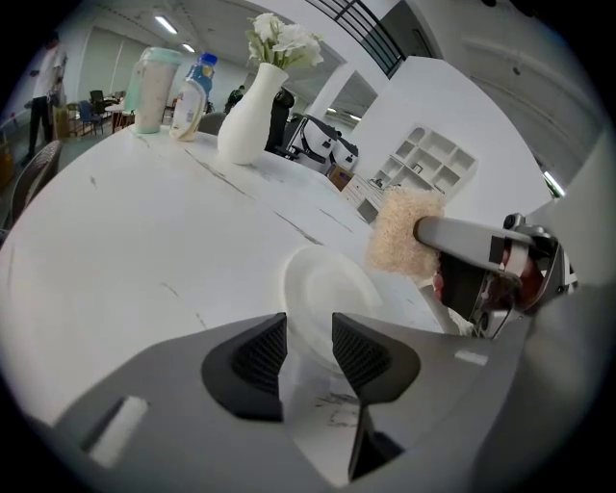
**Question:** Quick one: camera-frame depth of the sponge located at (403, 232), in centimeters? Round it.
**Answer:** roughly 12 cm

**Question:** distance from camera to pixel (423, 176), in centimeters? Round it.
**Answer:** roughly 158 cm

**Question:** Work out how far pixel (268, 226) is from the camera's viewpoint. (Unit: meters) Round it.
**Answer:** roughly 0.19 m

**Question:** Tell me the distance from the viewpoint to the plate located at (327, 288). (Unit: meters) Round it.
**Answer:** roughly 0.16 m

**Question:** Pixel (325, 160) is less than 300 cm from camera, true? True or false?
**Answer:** true

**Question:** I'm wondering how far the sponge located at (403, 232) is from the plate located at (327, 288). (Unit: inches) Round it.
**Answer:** roughly 4 in

